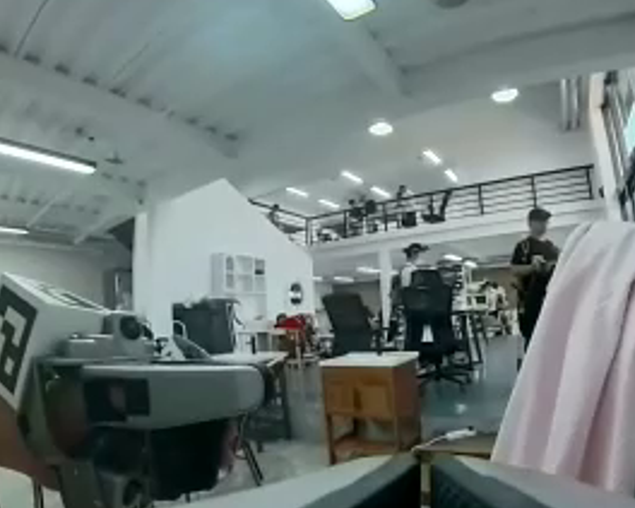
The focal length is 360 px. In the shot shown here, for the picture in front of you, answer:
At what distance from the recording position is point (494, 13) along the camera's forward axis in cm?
189.5

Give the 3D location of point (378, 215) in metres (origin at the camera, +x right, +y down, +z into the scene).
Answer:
(0.822, -0.533, 4.941)

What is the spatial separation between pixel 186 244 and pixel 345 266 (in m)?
2.090

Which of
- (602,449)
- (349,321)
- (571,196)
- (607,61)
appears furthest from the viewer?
(571,196)

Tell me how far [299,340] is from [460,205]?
295.0 cm

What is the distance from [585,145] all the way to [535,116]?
93.7 cm

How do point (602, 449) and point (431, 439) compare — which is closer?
point (602, 449)

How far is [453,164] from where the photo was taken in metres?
4.702

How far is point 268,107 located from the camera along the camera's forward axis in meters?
3.209

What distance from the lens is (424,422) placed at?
266.0 cm

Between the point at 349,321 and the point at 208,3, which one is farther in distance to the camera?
the point at 349,321

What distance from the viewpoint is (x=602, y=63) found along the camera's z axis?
180.0 centimetres

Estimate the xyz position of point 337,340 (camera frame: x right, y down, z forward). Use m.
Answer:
(0.171, 0.796, 3.327)

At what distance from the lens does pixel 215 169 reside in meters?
4.086

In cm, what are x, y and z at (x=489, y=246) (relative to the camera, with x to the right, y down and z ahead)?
(236.4, -11.9, 466.1)

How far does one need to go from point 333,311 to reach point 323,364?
2.904 feet

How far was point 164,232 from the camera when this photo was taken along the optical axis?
14.974 feet

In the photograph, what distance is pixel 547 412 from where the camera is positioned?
0.275 metres

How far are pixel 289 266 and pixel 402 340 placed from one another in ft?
8.949

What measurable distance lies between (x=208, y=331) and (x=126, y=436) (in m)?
4.454

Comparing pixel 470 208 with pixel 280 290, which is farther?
pixel 280 290

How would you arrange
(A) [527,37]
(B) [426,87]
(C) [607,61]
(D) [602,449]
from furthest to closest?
(B) [426,87], (A) [527,37], (C) [607,61], (D) [602,449]

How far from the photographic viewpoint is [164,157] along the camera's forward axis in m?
3.952
